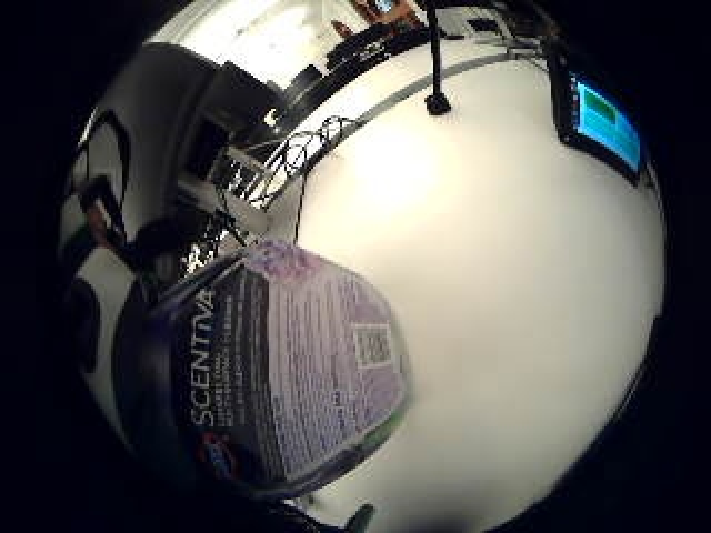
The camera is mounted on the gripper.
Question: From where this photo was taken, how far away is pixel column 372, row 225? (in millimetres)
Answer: 181 mm

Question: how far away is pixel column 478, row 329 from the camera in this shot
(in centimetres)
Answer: 9.1 cm

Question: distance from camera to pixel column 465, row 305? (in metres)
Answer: 0.102 m

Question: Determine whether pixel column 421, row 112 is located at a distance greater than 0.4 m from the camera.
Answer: No

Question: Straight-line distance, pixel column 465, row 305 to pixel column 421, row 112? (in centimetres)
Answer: 28.1 cm

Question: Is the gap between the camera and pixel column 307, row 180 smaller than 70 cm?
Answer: Yes

